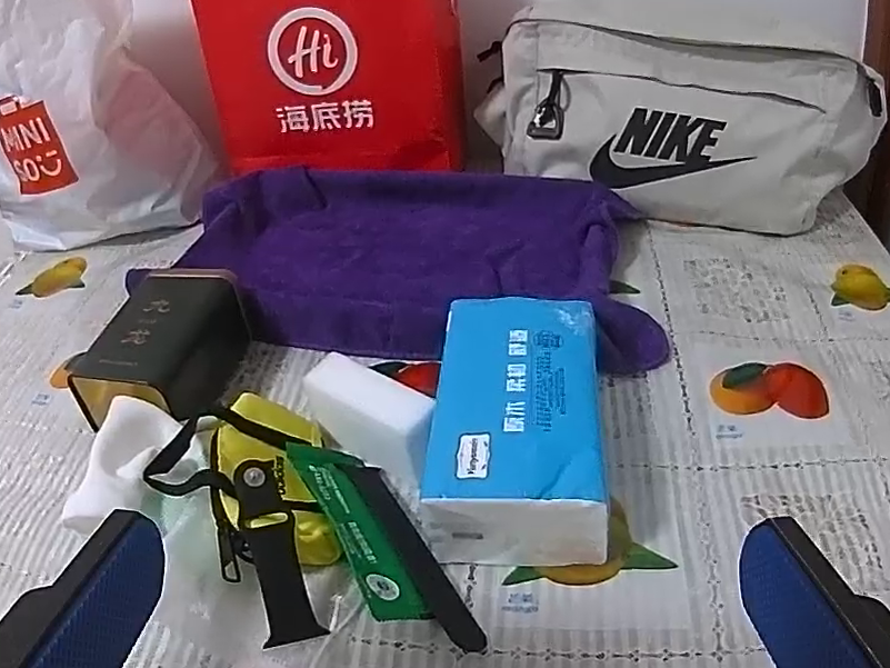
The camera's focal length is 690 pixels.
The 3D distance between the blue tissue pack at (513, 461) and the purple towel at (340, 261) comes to 30.8 centimeters.
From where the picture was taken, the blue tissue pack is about 31.7 centimeters away.
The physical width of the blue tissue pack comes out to 8.5 centimeters.
